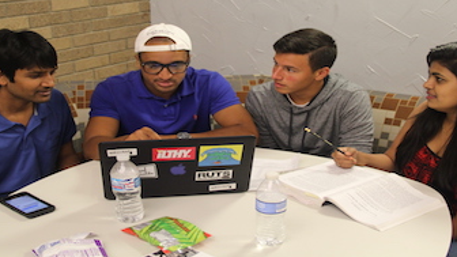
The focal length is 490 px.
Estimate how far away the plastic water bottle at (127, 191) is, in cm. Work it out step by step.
Opposite edges: (122, 151), (130, 223)
Real size ≈ 22.0 cm
Size in the image = √((130 - 122)² + (223 - 151)²) = 72 px
Depth = focal length × real size / size in the image = 490 × 22.0 / 72 = 149.7 cm
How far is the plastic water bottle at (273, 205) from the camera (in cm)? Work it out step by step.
Opposite edges: (271, 172), (271, 246)
Real size ≈ 20.9 cm
Size in the image = 246 - 172 = 74 px
Depth = focal length × real size / size in the image = 490 × 20.9 / 74 = 138.4 cm
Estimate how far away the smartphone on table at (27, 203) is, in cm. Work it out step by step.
Opposite edges: (0, 200), (55, 209)
Real size ≈ 18.2 cm
Size in the image = √((55 - 0)² + (209 - 200)²) = 56 px
Depth = focal length × real size / size in the image = 490 × 18.2 / 56 = 159.2 cm
